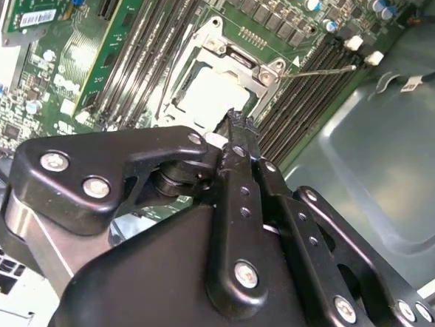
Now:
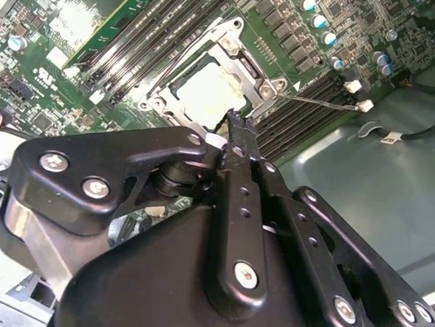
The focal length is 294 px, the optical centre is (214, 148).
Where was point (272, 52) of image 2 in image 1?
[259, 38]
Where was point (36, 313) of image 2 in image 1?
out of view
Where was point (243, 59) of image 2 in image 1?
[233, 54]
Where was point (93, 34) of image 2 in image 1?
[87, 78]
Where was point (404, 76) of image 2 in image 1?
[410, 13]
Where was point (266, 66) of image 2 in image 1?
[259, 52]
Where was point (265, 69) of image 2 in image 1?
[258, 56]
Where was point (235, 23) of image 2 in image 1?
[214, 22]
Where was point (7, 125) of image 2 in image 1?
hidden
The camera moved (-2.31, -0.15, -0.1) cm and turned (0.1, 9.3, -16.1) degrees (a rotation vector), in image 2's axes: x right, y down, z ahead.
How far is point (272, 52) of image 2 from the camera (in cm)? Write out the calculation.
Same point in image 1: (259, 38)
Lens distortion: small
Without the rotation = (259, 38) rotated by (-0.1, -9.3, 16.1) degrees = (240, 51)
Disparity in x = 240 - 272 = -32 px
Pixels from centre = 240 - 214 = 26 px
Depth = (focal length * move right - pixels from centre * move ahead) / disparity = (294 * (-2.31) - 26 * (-0.1)) / (-32) = (-679.14 - (-2.6)) / (-32) = -676.54 / (-32) = 21.1 cm
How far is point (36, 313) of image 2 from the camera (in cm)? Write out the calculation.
Same point in image 1: out of view, so can't triangulate
Depth by eye: about 23.7 cm
